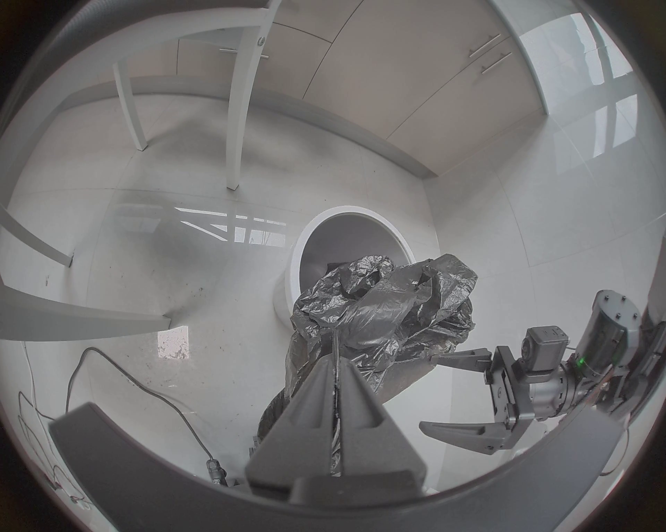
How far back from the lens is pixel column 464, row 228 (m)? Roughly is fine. about 0.73 m
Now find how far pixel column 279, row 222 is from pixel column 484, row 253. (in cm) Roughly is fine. about 83 cm
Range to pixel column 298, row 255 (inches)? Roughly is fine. about 8 in
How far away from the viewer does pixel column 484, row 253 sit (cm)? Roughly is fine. about 64 cm
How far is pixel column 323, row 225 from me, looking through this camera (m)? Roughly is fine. about 0.25 m
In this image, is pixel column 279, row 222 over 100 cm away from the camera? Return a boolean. false
